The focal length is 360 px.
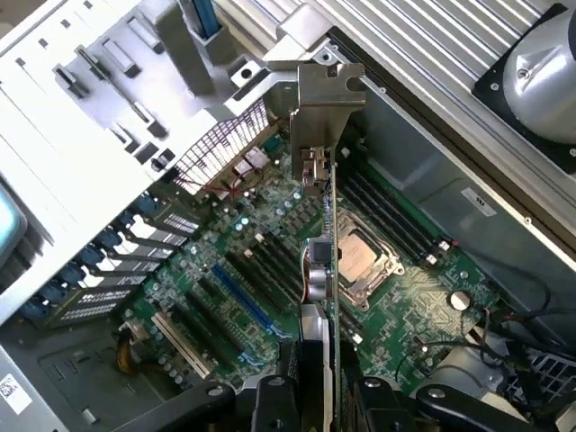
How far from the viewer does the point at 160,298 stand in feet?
1.304

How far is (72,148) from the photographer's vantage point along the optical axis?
0.450 meters

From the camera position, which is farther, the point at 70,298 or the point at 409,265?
the point at 409,265

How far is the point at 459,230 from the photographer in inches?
14.05

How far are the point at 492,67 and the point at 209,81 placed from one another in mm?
355

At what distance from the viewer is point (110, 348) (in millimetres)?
351

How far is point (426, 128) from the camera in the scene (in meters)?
0.258

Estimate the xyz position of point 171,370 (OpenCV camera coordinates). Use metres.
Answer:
(-0.125, 0.162, 0.379)

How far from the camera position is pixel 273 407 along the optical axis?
0.085 meters

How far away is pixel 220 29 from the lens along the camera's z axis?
0.421 meters

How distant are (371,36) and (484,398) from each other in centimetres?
42.4

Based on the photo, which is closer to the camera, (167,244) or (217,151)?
(217,151)

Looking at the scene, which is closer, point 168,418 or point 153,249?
point 168,418

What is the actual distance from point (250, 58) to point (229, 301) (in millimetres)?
306

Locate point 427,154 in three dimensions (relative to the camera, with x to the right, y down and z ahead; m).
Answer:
(0.111, -0.052, 0.279)

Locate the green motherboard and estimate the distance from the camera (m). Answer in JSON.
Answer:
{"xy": [261, 243], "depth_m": 0.394}

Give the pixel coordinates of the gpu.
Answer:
(321, 270)

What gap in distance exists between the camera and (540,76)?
382mm

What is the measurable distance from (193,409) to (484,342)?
35.2cm
